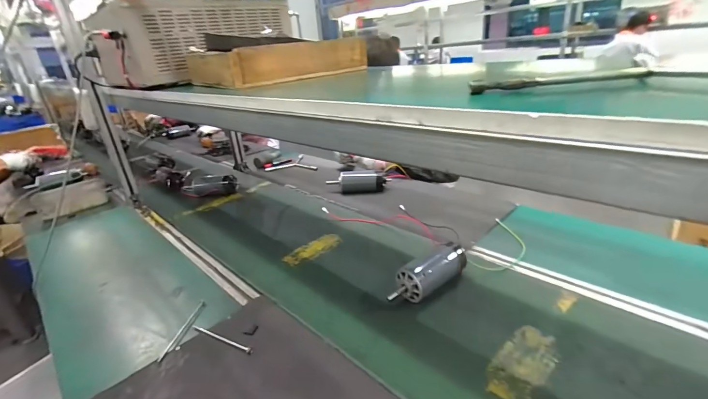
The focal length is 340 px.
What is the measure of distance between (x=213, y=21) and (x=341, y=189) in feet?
1.970

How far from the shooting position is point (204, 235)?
100.1 centimetres

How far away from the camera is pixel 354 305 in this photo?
0.668 meters

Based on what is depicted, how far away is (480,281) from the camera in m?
0.691

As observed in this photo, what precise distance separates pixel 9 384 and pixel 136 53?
1.288m

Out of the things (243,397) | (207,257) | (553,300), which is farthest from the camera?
(207,257)

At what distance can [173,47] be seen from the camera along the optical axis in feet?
2.551

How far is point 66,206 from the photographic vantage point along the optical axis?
112.9 cm

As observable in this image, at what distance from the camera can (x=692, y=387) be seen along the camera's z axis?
463mm

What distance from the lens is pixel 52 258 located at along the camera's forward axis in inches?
34.37

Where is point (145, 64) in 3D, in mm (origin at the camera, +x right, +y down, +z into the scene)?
(-462, -300, 765)

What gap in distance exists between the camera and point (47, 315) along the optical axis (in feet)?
2.302

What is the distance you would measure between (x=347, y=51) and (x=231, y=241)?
23.54 inches

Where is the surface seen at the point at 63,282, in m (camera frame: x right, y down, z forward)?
(-0.668, 0.190, 0.793)

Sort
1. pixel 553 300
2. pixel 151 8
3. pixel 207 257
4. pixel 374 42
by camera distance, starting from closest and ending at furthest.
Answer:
pixel 553 300, pixel 151 8, pixel 207 257, pixel 374 42

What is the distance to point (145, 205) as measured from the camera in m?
1.206

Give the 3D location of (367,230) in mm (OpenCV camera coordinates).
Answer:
(37, 84, 931)

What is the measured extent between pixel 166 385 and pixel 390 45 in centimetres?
118.2

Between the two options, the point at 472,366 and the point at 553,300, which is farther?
the point at 553,300

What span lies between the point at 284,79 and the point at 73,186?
987 millimetres

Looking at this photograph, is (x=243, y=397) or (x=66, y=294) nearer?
(x=243, y=397)

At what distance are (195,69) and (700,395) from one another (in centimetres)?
100.7

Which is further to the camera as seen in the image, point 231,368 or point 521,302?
point 521,302
